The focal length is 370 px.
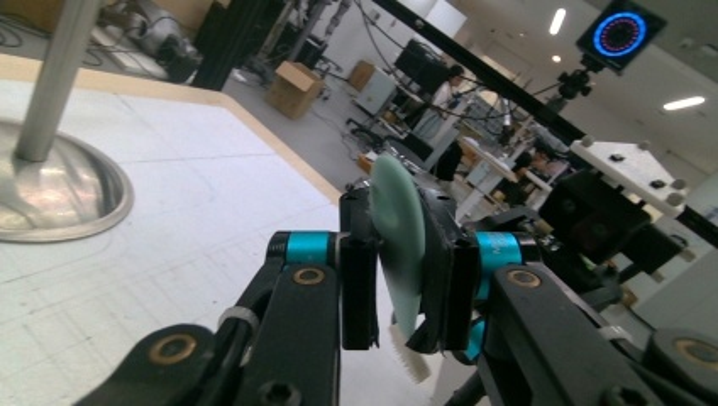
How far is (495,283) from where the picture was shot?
0.070 meters

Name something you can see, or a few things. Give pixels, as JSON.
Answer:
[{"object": "white bristles", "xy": [412, 359]}]

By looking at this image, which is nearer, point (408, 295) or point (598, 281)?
point (408, 295)

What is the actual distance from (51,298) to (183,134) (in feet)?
0.963

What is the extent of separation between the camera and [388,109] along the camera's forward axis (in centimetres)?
395.9

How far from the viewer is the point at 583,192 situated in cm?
18.2

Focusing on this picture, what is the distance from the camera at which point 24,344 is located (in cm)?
19.6

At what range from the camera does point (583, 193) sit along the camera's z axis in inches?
7.16

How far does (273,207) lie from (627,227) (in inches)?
14.72

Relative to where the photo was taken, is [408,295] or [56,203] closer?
[408,295]

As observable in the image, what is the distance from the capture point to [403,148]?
2.346m

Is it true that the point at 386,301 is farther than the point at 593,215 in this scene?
Yes

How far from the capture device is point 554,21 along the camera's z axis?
3990mm

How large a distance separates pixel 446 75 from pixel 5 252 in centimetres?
354.1

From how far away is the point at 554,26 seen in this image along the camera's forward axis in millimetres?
4001

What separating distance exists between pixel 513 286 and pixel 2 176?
34.0 centimetres

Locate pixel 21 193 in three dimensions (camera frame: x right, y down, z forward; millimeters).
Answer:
(-238, -7, 257)

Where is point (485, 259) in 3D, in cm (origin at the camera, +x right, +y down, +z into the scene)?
(2.8, 1.2, 8.0)
